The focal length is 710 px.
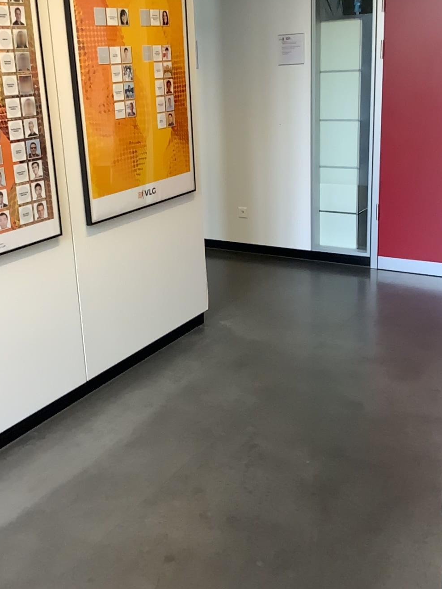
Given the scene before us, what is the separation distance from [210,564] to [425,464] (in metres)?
1.00

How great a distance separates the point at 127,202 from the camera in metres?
3.59

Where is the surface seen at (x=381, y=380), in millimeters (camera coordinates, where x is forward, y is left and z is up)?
(3588, -795, -423)

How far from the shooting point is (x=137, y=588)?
2.26 metres

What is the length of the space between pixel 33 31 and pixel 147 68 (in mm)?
788

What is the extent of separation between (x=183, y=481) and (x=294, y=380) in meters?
1.00

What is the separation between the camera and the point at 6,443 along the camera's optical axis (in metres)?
3.07

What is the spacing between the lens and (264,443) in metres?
3.05

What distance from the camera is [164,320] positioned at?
4052 mm

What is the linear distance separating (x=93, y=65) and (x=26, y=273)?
1000 millimetres

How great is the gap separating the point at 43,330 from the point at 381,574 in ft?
5.74

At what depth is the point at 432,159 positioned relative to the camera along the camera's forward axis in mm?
4756

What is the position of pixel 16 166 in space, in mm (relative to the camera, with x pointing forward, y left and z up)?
(2903, 847, 531)

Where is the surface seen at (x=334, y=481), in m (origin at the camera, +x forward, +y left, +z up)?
(2.77, -0.43, -0.71)

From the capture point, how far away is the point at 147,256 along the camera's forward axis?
3.83m

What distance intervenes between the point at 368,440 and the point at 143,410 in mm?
1026

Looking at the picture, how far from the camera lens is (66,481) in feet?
9.29

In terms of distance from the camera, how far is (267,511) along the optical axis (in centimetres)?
261
